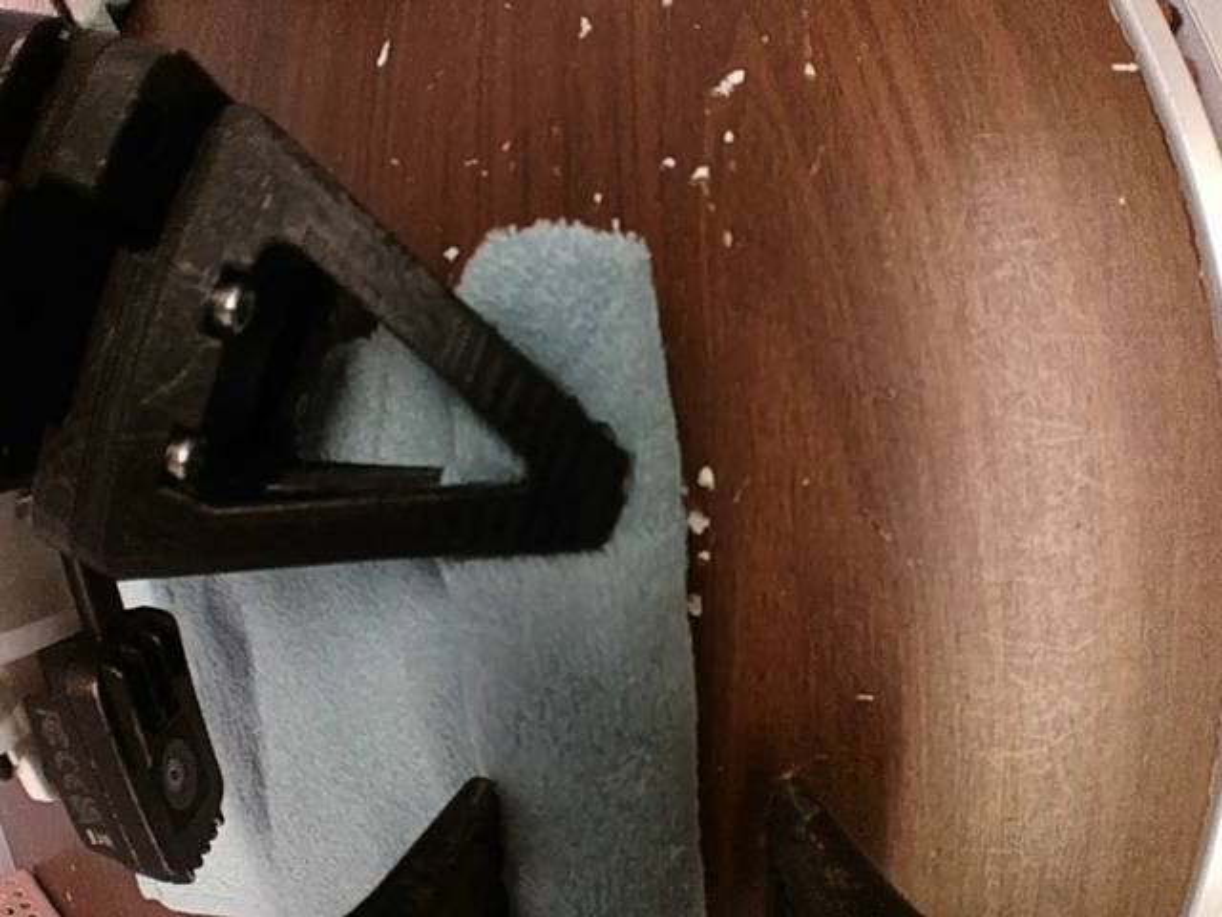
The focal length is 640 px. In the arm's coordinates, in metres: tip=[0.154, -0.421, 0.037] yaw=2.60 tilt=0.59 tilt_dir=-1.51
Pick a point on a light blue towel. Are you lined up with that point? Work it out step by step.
Light blue towel: at (363, 686)
Going straight down, the gripper lands at: (657, 784)
Gap right in the picture ≈ -0.068 m
Gap up in the picture ≈ 0.009 m
Picture right, in the arm's axes = (cos(yaw), sin(yaw)) = (cos(2.60), sin(2.60)) = (-0.857, 0.516)
Picture up, in the arm's axes = (-sin(yaw), cos(yaw)) = (-0.516, -0.857)
Move = gap right · picture right + gap up · picture up = -0.068 · (-0.857, 0.516) + 0.009 · (-0.516, -0.857) = (0.054, -0.043) m
New position = tip + move = (0.154, -0.421) + (0.054, -0.043) = (0.208, -0.464) m
Length of the move = √(0.054² + (-0.043)²) = 0.069 m
Lined up (within 0.02 m)? 0.069 ≥ 0.02, so no
